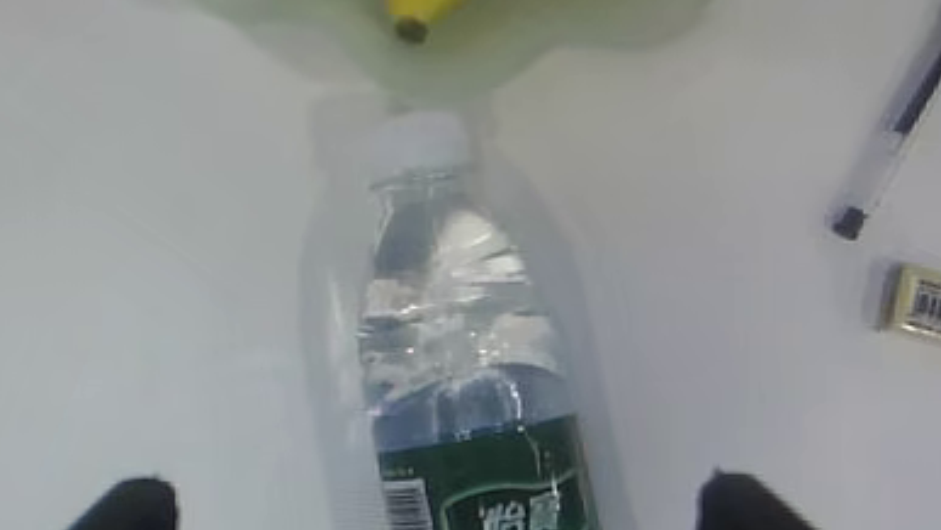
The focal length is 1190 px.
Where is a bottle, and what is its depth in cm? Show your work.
Position in the image: (487, 482)
Edges: (377, 448), (569, 405)
Span in pixels = sqrt((569 - 377)^2 + (448 - 405)^2) = 197 px
True span ≈ 5.6 cm
Distance from the camera = focal length * true span / span in pixels = 1190 * 5.6 / 197 = 33.8 cm
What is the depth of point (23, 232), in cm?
37.8
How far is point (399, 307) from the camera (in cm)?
35.1
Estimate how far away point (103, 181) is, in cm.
38.2
